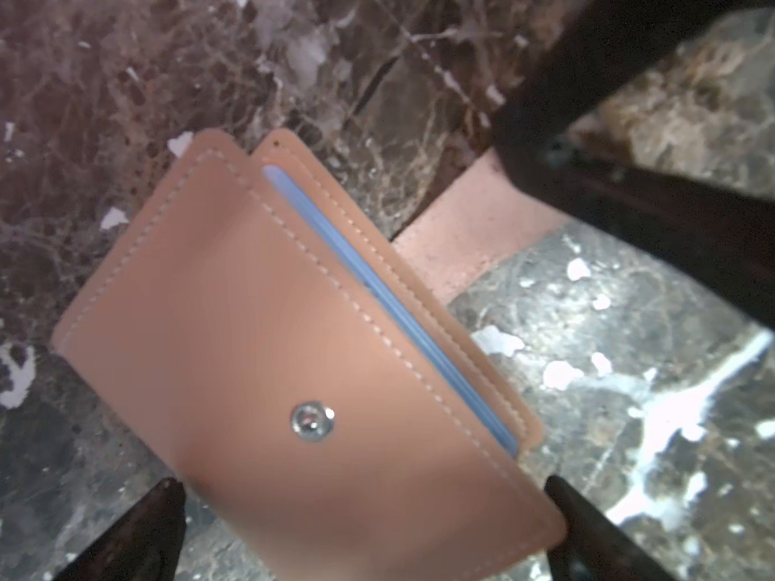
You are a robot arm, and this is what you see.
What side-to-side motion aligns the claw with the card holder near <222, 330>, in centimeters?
2.9 centimeters left or so.
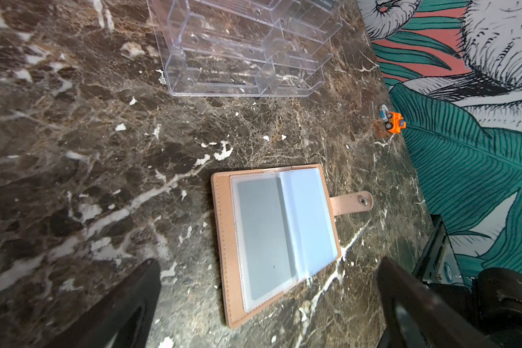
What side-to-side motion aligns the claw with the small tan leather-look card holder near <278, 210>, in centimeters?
1.0 centimeters right or so.
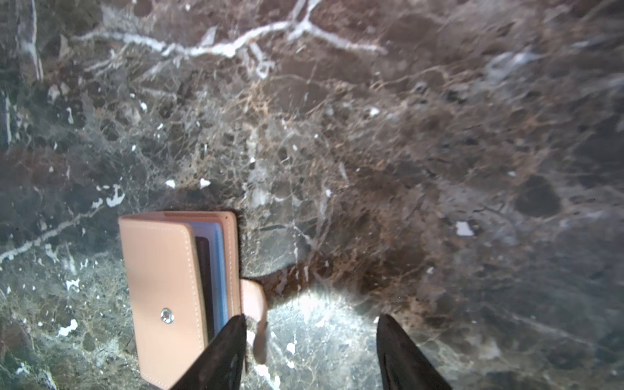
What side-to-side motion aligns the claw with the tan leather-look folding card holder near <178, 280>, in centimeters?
7.3 centimeters left or so.
